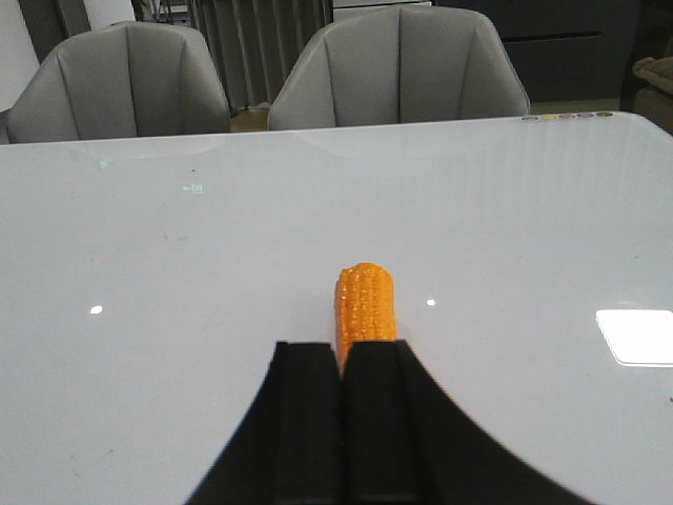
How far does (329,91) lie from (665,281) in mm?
723

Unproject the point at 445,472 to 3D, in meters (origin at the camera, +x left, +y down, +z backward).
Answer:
(-0.016, 0.034, -0.076)

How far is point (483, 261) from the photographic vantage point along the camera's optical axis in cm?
47.9

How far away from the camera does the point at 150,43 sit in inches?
45.27

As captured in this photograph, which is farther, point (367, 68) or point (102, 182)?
point (367, 68)

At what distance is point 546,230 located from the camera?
51.9 cm

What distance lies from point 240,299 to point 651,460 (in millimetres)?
316

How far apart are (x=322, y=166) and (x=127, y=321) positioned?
37.8 centimetres

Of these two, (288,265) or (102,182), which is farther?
(102,182)

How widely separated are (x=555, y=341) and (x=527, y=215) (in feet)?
0.68

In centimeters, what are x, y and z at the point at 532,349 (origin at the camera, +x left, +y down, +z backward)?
(-14.2, 7.8, -37.1)

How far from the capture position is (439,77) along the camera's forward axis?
99.0 centimetres

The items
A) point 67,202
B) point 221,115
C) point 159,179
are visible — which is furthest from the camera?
point 221,115

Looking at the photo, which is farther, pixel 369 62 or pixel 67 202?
pixel 369 62

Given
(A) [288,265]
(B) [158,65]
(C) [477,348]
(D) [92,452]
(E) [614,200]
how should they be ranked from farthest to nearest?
(B) [158,65] > (E) [614,200] > (A) [288,265] > (C) [477,348] > (D) [92,452]

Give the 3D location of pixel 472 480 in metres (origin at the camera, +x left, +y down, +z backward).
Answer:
(-0.020, 0.034, -0.074)

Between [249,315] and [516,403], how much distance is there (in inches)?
8.56

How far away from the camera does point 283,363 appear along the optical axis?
0.11m

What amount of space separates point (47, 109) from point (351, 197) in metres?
0.84

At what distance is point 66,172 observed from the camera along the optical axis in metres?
0.80

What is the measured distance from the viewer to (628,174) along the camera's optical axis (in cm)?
62.7

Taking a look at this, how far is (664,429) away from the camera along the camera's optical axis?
0.30 m

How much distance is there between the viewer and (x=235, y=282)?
1.579 feet
